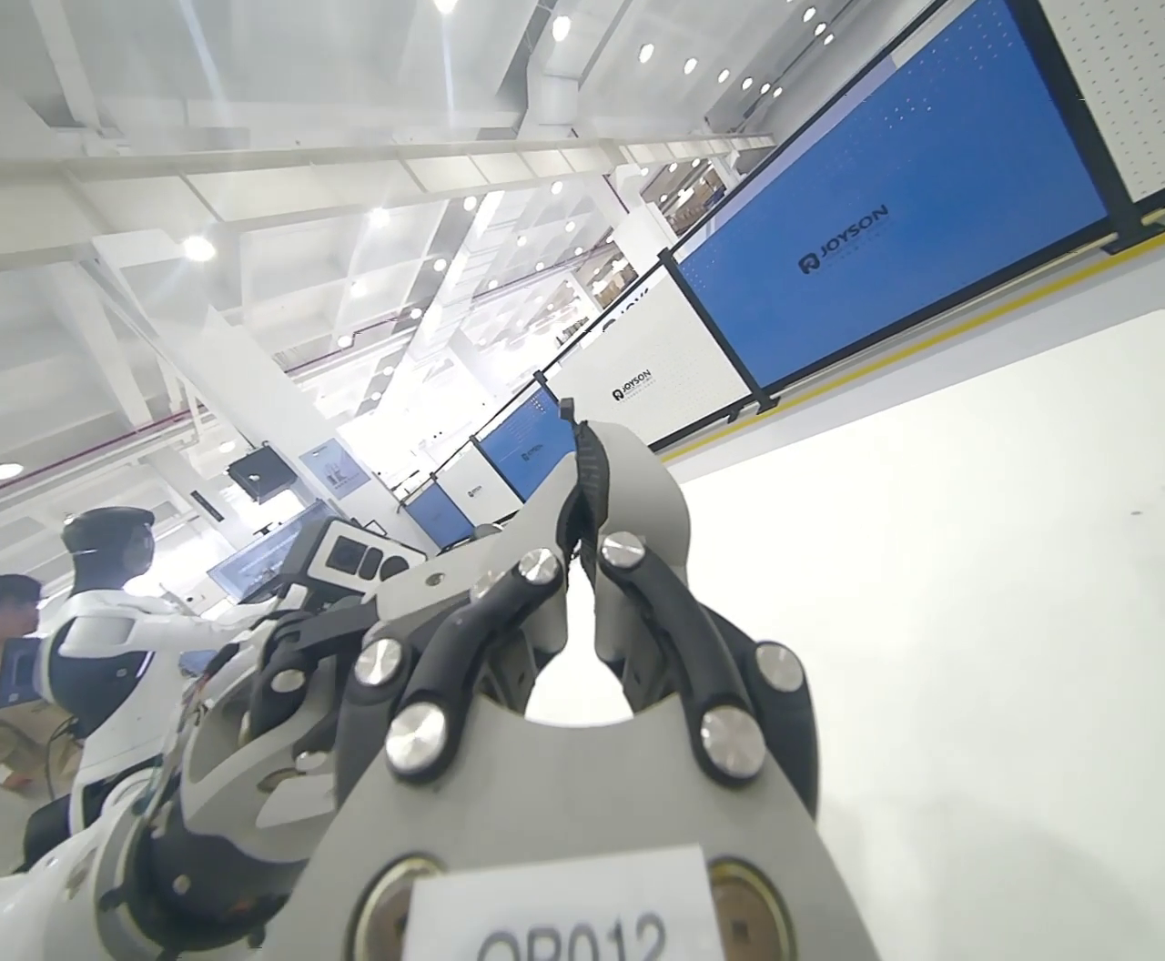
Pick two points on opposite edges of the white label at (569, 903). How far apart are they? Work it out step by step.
Real size ≈ 3.2 cm
Edges: (410, 903), (712, 903)
Size in the image = 712 − 410 = 302 px
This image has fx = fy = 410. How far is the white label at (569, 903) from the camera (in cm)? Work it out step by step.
Distance from the camera = focal length × real size ÷ size in the image = 410 × 3.2 ÷ 302 = 4.3 cm
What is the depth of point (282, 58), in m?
2.44
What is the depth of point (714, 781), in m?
0.05
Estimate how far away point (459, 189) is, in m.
3.62
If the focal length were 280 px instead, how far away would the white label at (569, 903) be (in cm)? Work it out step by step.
Distance from the camera = focal length × real size ÷ size in the image = 280 × 3.2 ÷ 302 = 3.0 cm
